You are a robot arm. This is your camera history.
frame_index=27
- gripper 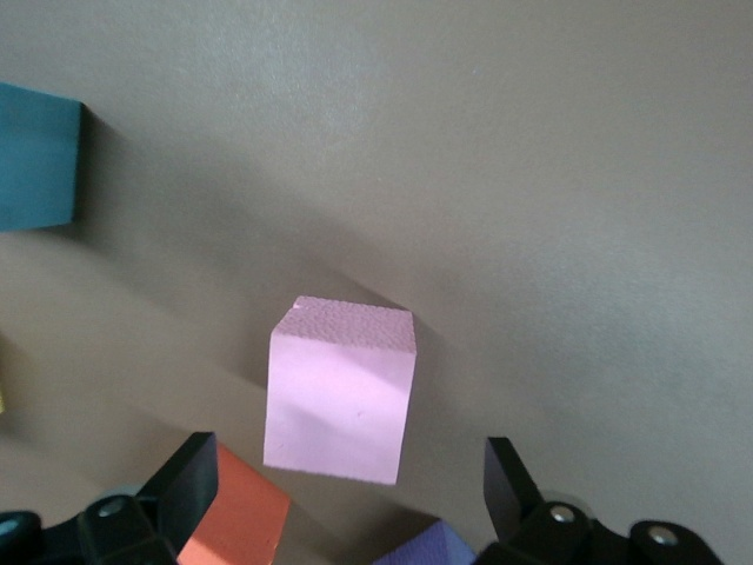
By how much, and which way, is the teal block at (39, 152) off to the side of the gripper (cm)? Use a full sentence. For the fingers to line up with the teal block at (39, 152), the hand should shift 14.1 centimeters to the left.
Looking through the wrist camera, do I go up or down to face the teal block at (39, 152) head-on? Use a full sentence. To line up on the teal block at (39, 152), the camera view shows the gripper should go up.
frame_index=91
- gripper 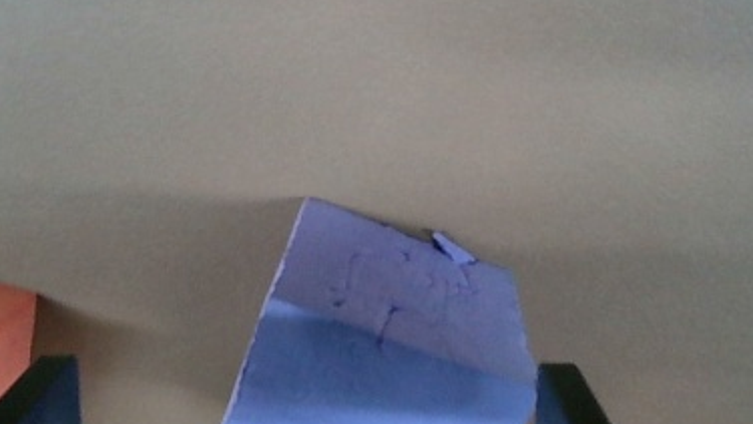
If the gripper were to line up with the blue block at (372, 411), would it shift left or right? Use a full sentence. To bring the tool in line with the blue block at (372, 411), nudge it right.
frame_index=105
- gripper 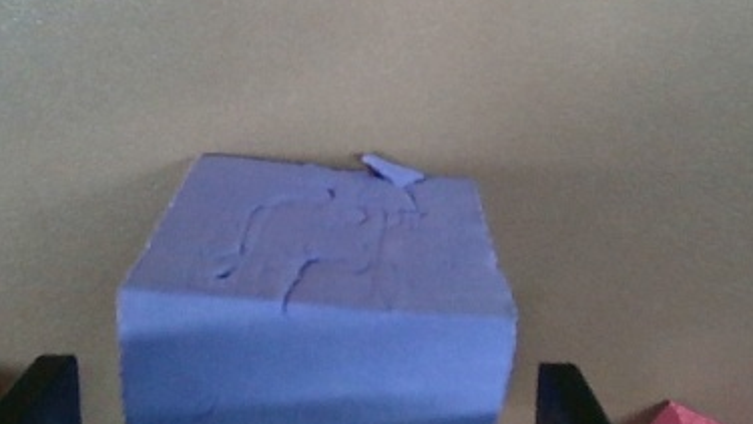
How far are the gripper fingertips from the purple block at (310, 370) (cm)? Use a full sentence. Measured at the fingertips, my distance to the purple block at (310, 370) is 5.0 centimeters.
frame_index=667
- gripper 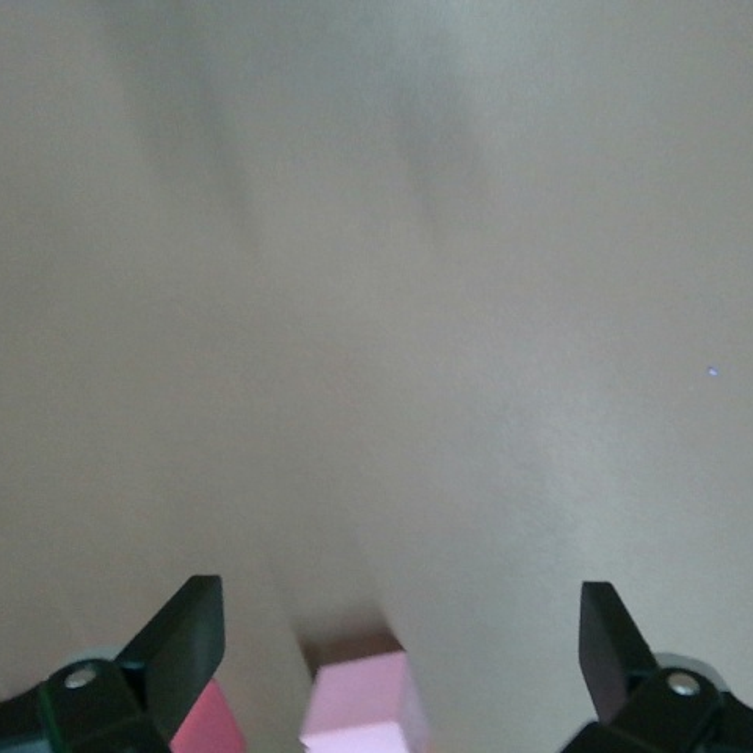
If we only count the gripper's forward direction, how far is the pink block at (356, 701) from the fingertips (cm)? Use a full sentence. Looking down the gripper's axis, the fingertips are behind the pink block at (356, 701) by 19.6 centimeters.
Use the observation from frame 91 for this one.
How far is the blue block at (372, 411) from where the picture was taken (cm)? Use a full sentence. The camera sees the blue block at (372, 411) at a depth of 16.5 centimeters.
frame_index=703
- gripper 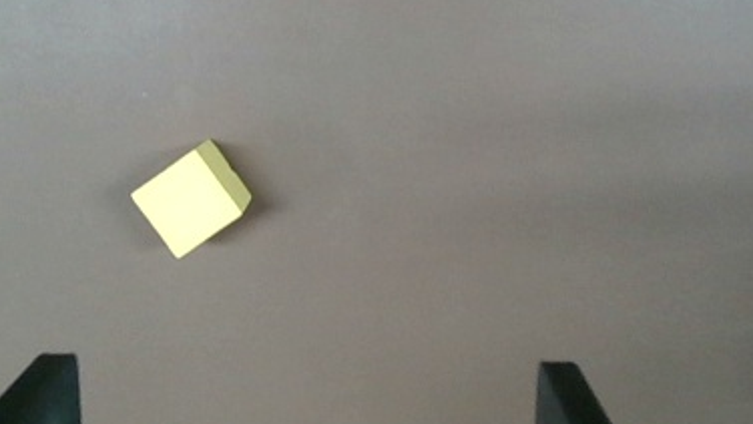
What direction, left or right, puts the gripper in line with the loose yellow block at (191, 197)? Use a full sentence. To center on the loose yellow block at (191, 197), the arm must translate left.
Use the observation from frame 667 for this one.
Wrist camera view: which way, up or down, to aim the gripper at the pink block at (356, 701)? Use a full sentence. To face the pink block at (356, 701) head-on, the arm should shift in its camera frame down.
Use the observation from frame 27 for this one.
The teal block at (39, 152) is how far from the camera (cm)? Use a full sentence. From the look of it, the teal block at (39, 152) is 20.0 centimeters from the camera.
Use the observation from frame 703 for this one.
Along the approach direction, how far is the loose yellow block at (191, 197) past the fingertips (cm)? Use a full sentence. Projected onto the approach axis, the distance from the fingertips to the loose yellow block at (191, 197) comes to 40.1 centimeters.
